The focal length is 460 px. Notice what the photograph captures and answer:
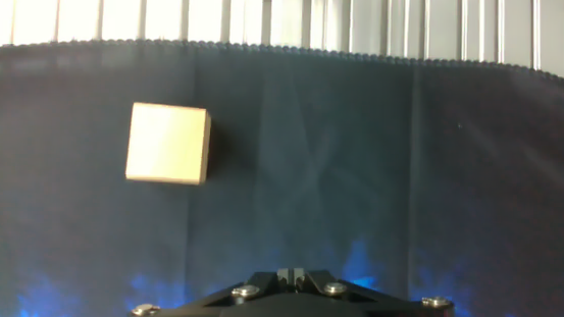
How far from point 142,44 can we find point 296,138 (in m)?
0.17

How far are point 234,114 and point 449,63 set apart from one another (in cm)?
22.0

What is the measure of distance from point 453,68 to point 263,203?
0.758 feet

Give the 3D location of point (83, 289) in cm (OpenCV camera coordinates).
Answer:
(-18.1, 12.0, 43.1)

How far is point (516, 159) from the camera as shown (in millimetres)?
454

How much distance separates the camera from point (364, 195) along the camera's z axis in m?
0.45

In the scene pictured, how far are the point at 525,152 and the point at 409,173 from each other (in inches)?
4.74

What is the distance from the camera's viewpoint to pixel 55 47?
0.43 meters

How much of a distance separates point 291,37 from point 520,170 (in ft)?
0.87

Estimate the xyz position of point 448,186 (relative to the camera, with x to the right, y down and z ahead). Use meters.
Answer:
(0.164, 0.027, 0.451)

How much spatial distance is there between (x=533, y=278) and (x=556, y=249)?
38mm

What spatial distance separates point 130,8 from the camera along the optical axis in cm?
44.2

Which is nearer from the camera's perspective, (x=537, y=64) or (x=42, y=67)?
(x=42, y=67)

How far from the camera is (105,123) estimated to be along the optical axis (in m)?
0.43

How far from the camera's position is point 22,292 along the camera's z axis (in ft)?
1.40

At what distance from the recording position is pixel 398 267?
44.6cm

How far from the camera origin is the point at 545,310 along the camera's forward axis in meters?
0.45

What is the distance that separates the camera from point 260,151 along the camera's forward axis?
44.4cm

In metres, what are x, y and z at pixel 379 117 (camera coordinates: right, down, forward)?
(0.097, -0.040, 0.450)
